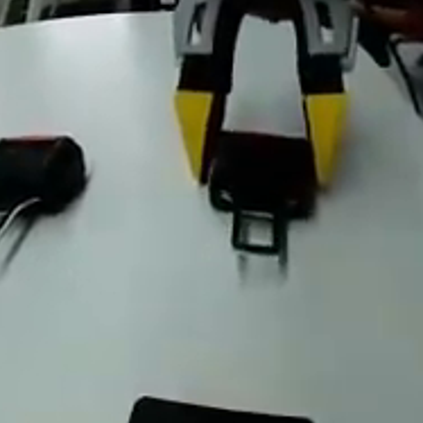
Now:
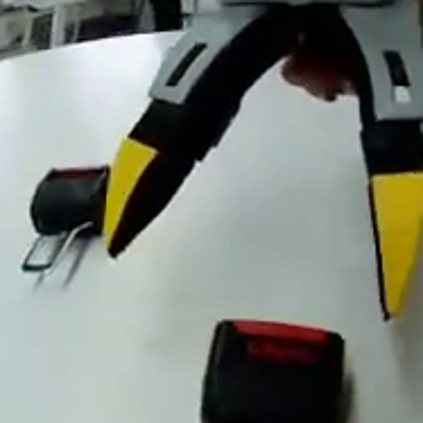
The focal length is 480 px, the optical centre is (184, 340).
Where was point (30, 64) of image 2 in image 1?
[4, 37]
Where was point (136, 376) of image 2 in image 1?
[76, 375]
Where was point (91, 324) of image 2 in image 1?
[29, 312]
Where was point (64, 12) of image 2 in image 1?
out of view
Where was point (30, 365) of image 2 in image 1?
out of view
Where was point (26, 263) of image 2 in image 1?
out of view
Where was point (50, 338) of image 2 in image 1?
out of view
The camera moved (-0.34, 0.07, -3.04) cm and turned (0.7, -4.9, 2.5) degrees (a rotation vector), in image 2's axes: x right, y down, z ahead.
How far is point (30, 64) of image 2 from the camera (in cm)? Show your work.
Match in image 1: (4, 37)
Lens distortion: too large to triangulate
Estimated depth ≈ 57.7 cm
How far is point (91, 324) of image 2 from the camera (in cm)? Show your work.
Match in image 1: (29, 312)
Lens distortion: too large to triangulate
Estimated depth ≈ 22.2 cm
